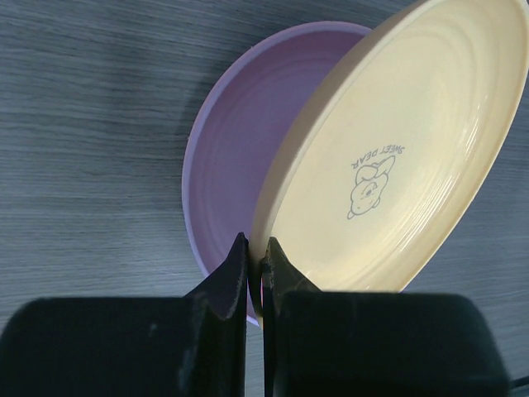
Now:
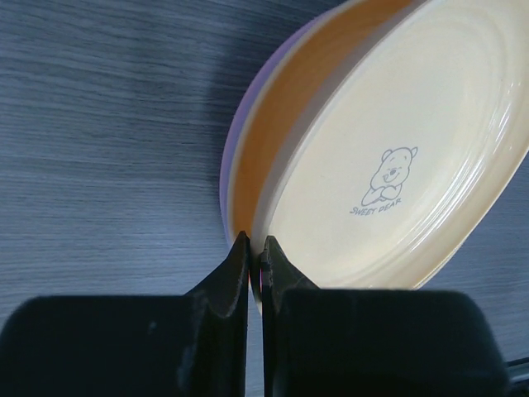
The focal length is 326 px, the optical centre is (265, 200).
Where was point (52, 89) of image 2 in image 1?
[57, 137]
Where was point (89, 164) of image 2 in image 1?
[90, 199]
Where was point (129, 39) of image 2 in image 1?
[122, 91]
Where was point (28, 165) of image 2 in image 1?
[36, 203]
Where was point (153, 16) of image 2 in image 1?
[142, 71]
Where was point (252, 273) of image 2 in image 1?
on the gripper
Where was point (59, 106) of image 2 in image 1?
[64, 150]
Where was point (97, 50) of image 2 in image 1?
[96, 101]
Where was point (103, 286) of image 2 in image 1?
hidden
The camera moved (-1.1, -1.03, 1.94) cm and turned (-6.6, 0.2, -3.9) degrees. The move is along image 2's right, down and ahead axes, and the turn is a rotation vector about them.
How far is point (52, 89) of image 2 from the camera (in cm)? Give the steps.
In image 1: (57, 137)
Lens distortion: small
Corrected for the turn = (57, 137) rotated by (6.6, -0.2, 3.9) degrees = (55, 82)
Shift in y = 82 - 89 = -7 px, too small to triangulate
Depth by eye ~ 15.0 cm
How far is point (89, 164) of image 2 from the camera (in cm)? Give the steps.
In image 1: (90, 199)
Lens distortion: small
Corrected for the turn = (90, 199) rotated by (6.6, -0.2, 3.9) degrees = (89, 149)
Shift in y = 149 - 164 = -15 px
Pixels from centre = 149 - 200 = -51 px
Depth = (focal length * move down - pixels from centre * move ahead) / shift = (326 * (-1.03) - (-51) * 1.94) / (-15) = (-335.78 - (-98.94)) / (-15) = -236.84 / (-15) = 15.8 cm
